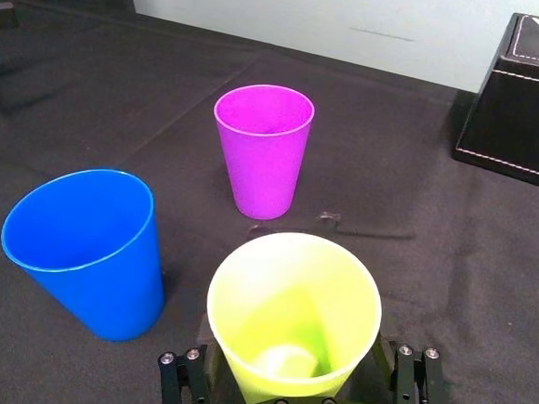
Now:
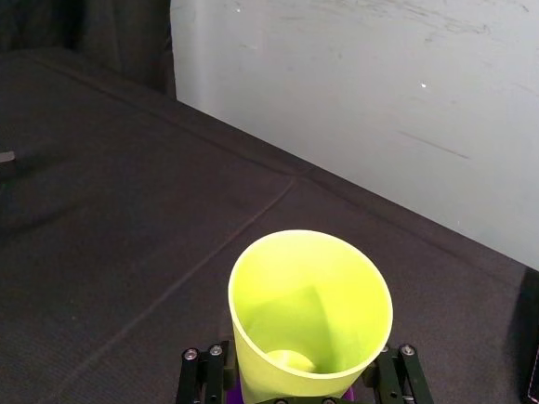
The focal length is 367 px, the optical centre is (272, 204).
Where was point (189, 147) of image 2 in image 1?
[160, 42]
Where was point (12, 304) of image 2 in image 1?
[33, 146]
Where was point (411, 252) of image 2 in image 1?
[363, 88]
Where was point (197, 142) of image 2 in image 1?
[167, 38]
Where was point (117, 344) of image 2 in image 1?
[129, 159]
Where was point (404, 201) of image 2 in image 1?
hidden
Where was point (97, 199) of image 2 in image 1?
[86, 81]
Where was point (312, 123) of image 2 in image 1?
[271, 37]
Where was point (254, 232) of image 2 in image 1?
[229, 88]
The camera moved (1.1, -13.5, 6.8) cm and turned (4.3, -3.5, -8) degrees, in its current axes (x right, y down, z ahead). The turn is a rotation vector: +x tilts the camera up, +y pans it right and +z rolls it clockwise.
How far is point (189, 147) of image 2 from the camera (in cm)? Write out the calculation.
Match in image 1: (160, 42)
Lens distortion: small
Corrected for the turn = (160, 42) rotated by (-4.3, 3.5, 8) degrees = (208, 64)
Disparity in y = 64 - 147 = -83 px
Pixels from centre = 64 - 204 = -140 px
Depth = (focal length * move down - pixels from centre * move ahead) / disparity = (367 * (-13.5) - (-140) * 6.8) / (-83) = (-4954.5 - (-952)) / (-83) = -4002.5 / (-83) = 48.2 cm
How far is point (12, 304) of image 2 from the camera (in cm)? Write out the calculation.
Match in image 1: (33, 146)
Lens distortion: small
Corrected for the turn = (33, 146) rotated by (-4.3, 3.5, 8) degrees = (74, 146)
Disparity in y = 146 - 304 = -158 px
Pixels from centre = 146 - 204 = -58 px
Depth = (focal length * move down - pixels from centre * move ahead) / disparity = (367 * (-13.5) - (-58) * 6.8) / (-158) = (-4954.5 - (-394.4)) / (-158) = -4560.1 / (-158) = 28.9 cm
